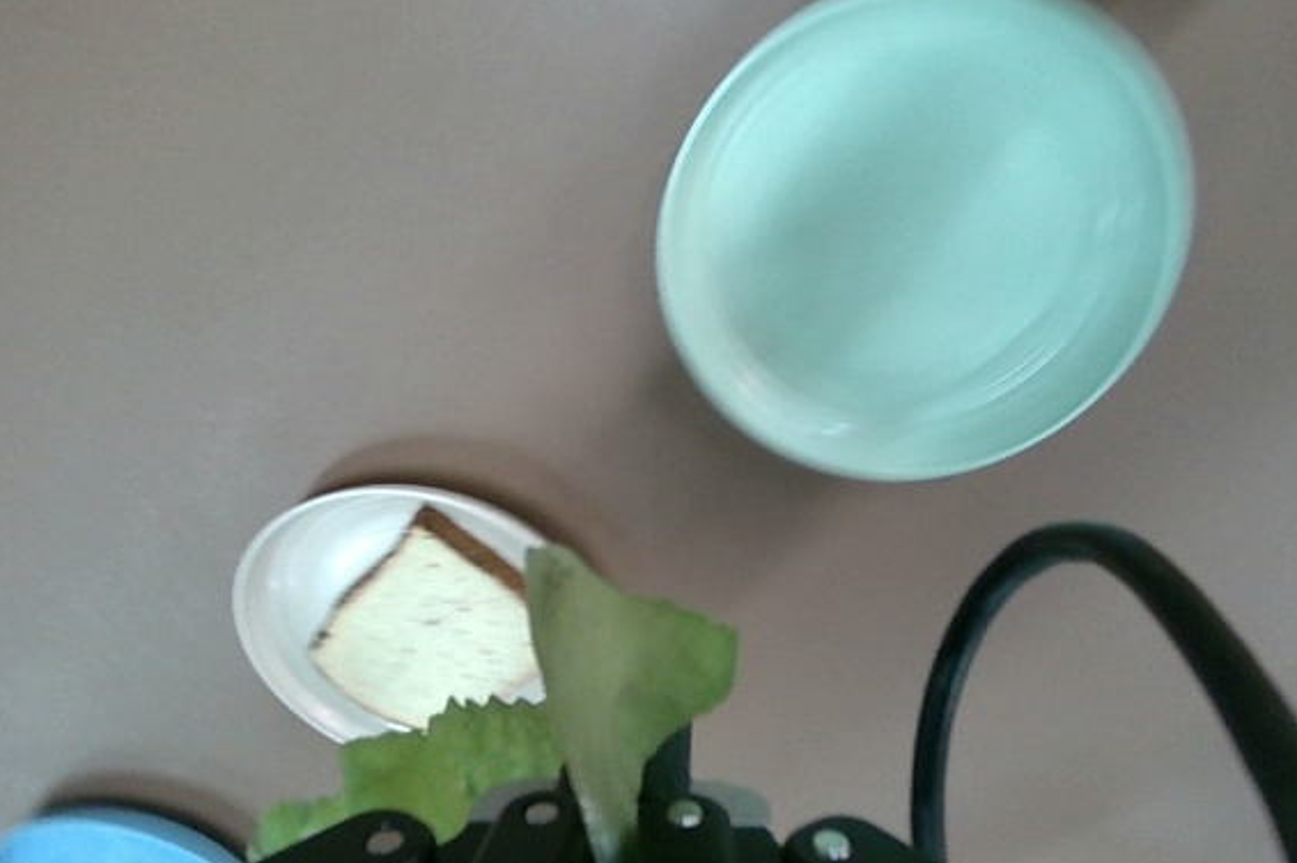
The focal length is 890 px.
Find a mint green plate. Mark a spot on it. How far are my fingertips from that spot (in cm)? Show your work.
Where the fingertips would meet: pixel (640, 747), depth ≈ 16.4 cm
Mint green plate: pixel (926, 223), depth ≈ 35.6 cm
Ahead = object depth - fingertip depth = 35.6 - 16.4 = 19.2 cm
Right of the fingertips ≈ 10.2 cm
Down from the fingertips ≈ -14.0 cm
Distance = √(ahead² + right² + down²) = √(19.2² + 10.2² + (-14.0)²) = 25.9 cm
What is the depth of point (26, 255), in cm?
39.7
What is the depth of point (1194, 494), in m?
0.413
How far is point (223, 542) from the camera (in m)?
0.471
